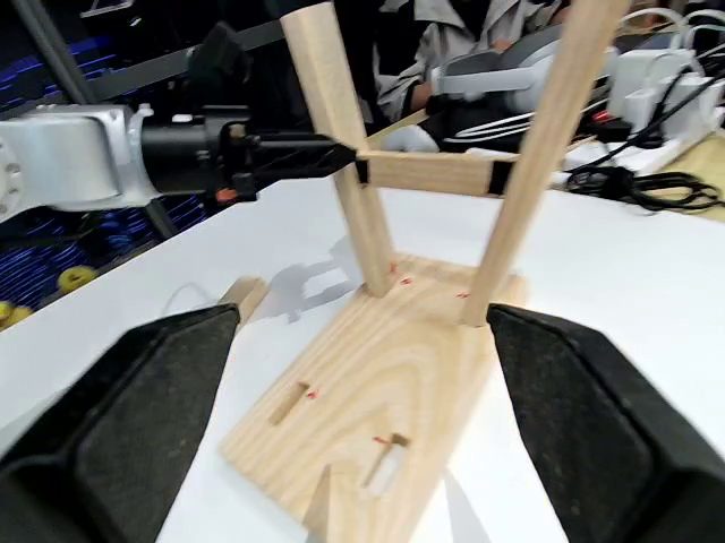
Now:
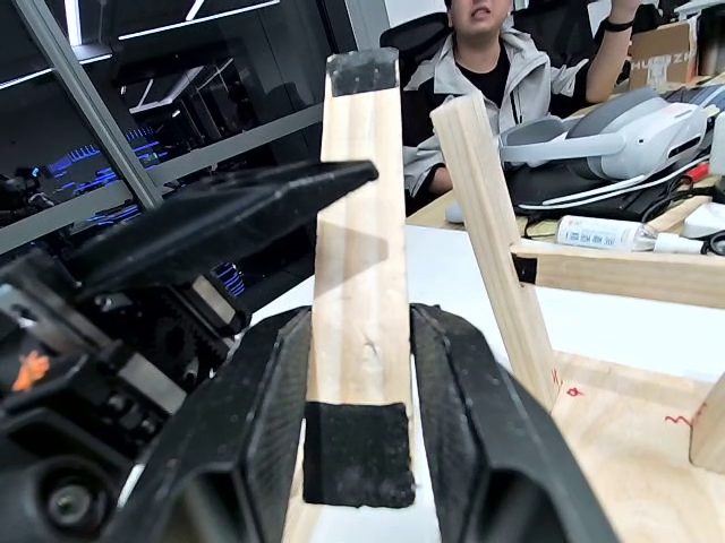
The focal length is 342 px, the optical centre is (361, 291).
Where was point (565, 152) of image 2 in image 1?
[488, 84]
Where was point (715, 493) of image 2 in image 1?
[468, 342]
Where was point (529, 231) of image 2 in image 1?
hidden
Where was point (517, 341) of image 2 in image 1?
[356, 232]
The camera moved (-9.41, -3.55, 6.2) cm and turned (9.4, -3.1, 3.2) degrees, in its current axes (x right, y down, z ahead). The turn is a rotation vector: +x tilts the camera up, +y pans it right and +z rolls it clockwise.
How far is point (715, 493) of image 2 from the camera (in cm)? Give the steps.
In image 1: (468, 342)
Lens distortion: too large to triangulate
Depth ≈ 17.8 cm
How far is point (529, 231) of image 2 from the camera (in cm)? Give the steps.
In image 1: hidden, so can't triangulate
Depth ≈ 52.2 cm
